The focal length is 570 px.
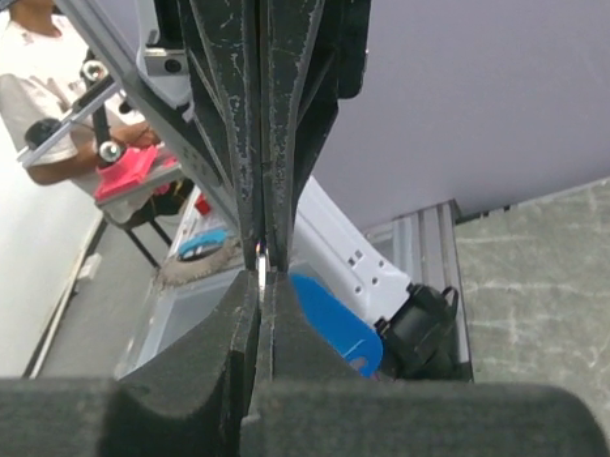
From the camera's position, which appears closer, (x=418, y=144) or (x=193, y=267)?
(x=418, y=144)

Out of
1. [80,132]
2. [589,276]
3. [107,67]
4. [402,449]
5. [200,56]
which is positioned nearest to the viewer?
[402,449]

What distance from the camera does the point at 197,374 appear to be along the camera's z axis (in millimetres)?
81

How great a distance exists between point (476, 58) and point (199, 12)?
624 millimetres

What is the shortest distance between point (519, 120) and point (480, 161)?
77 mm

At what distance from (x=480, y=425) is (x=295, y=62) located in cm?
12.4

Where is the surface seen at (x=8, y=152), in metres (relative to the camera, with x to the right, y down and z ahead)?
(-1.514, -0.389, 2.816)

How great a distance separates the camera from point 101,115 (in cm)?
144.1

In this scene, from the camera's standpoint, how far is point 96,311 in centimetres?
263.9

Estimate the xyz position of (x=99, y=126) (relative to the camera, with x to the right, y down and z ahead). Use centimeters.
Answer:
(-53.3, -26.6, 144.3)

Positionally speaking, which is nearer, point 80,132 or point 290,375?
point 290,375

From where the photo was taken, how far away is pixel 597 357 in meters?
0.585

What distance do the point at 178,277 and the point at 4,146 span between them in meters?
2.221

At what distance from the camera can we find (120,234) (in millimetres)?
3120

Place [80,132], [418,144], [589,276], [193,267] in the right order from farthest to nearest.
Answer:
[80,132] → [193,267] → [418,144] → [589,276]

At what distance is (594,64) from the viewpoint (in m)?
0.686

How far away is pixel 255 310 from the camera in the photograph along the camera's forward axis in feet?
0.369

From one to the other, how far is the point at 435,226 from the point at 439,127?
14.9cm

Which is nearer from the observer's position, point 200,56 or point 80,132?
point 200,56

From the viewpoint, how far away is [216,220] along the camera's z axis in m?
1.140

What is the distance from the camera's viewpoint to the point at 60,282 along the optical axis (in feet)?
9.371

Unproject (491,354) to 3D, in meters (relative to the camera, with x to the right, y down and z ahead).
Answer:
(0.208, 0.141, 0.645)

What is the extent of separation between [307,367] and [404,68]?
0.682 metres
